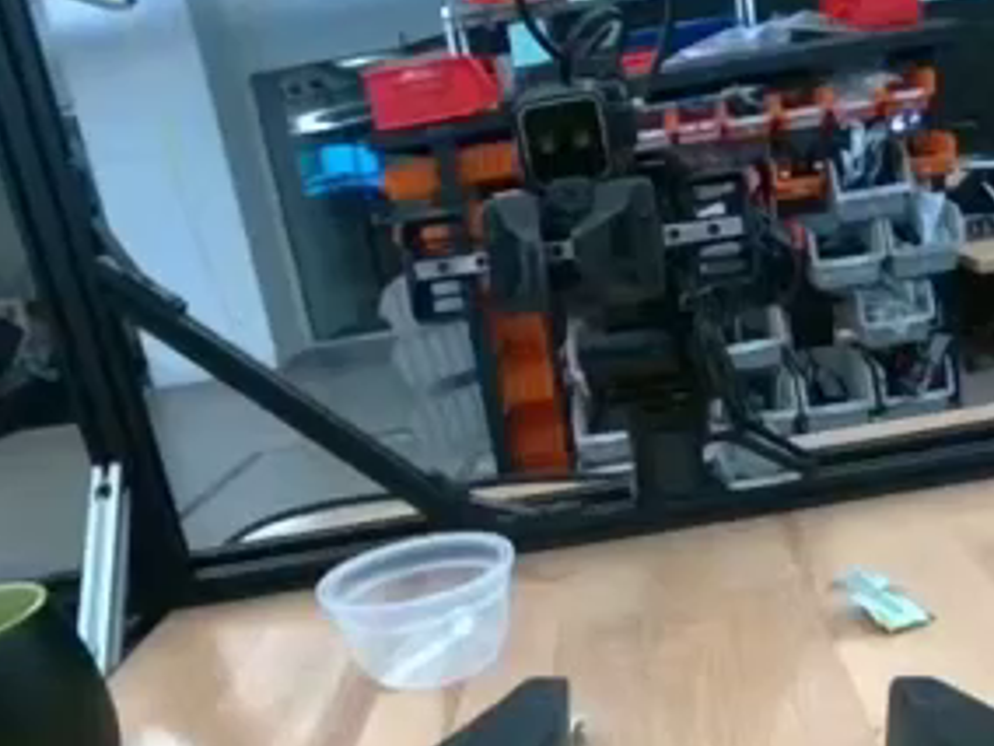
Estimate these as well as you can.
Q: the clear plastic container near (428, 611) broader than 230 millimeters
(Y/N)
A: N
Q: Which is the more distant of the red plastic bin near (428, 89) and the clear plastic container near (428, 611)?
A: The red plastic bin is the more distant one.
